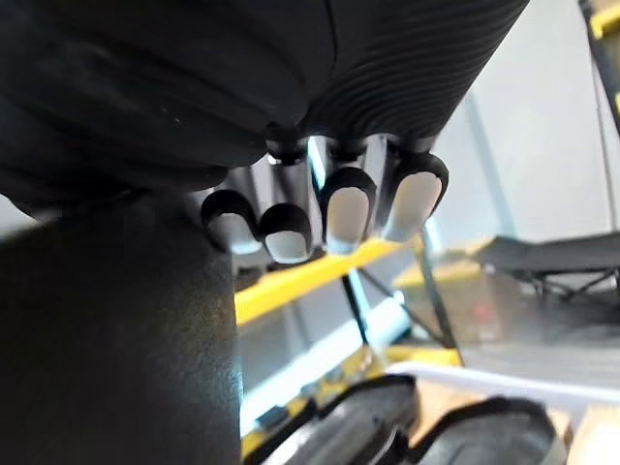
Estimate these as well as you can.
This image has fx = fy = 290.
whether pixel (350, 217) is farther from the viewer than the housing seen at (116, 339)
[A] No
[B] Yes
[B] Yes
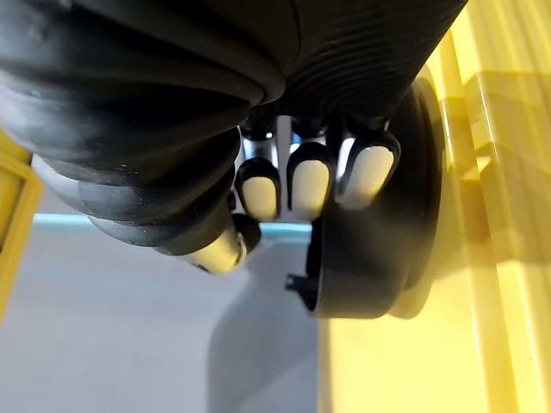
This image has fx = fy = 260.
whether the housing seen at (387, 249) is farther from the viewer than pixel (380, 56)
[A] No
[B] Yes
[B] Yes
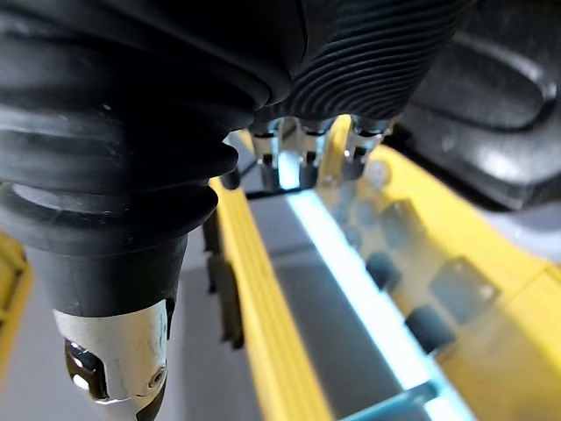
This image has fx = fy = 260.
whether pixel (102, 112) is farther from the viewer than pixel (337, 76)
[A] No
[B] Yes
[A] No
